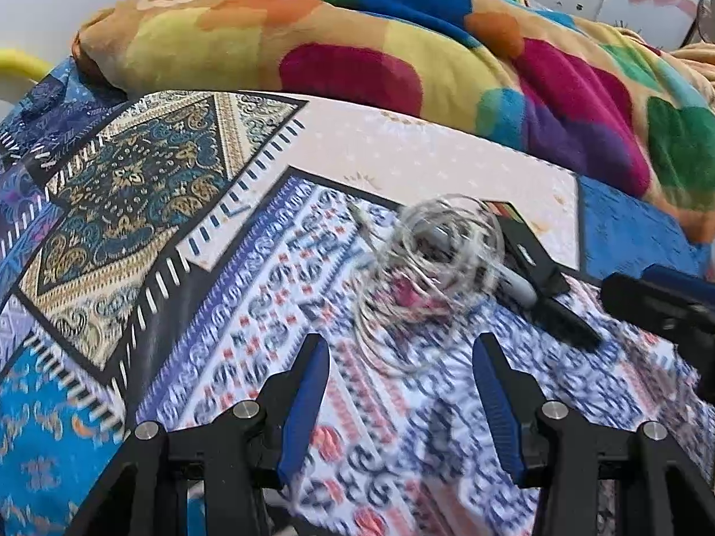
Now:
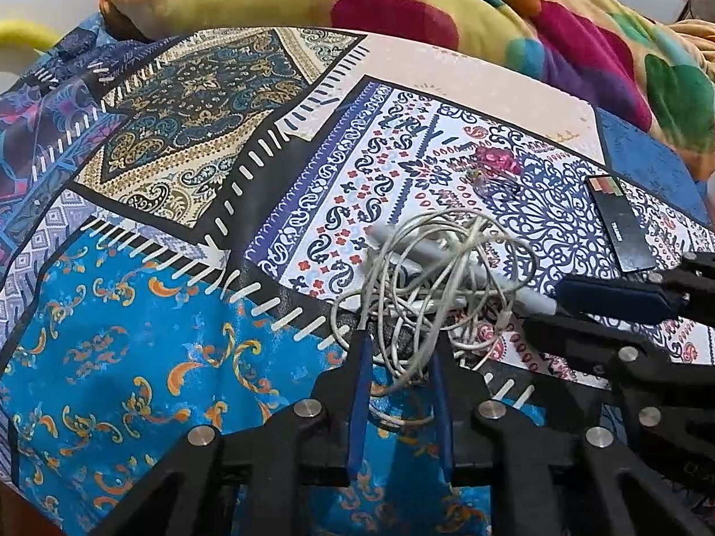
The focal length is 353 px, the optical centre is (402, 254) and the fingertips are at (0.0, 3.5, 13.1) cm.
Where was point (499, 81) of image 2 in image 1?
[453, 158]
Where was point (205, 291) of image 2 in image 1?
[113, 439]
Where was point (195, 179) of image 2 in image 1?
[107, 310]
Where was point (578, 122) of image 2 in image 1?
[553, 207]
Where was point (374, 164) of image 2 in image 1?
[271, 306]
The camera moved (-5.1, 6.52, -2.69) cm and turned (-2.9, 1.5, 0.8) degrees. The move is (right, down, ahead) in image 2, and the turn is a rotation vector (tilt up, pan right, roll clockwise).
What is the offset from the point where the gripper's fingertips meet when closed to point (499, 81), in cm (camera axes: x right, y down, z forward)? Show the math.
Match in image 1: (453, 158)
Lens distortion: too large to triangulate
Depth ≈ 26.4 cm
Right of the camera ≈ 8.2 cm
Down from the camera ≈ -14.6 cm
Offset = (right, down, depth) - fingertips = (8.2, -14.6, 26.4) - (0.0, 3.5, 13.1) = (8.2, -18.1, 13.3) cm
Between the fingers? no
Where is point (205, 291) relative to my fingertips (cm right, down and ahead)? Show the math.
Match in image 1: (113, 439)
Lens distortion: too large to triangulate
Depth ≈ 12.9 cm
Right of the camera ≈ -8.1 cm
Down from the camera ≈ 1.5 cm
Offset = (right, down, depth) - fingertips = (-8.1, 1.5, 12.9) - (0.0, 3.5, 13.1) = (-8.1, -2.0, -0.2) cm
Between the fingers? no
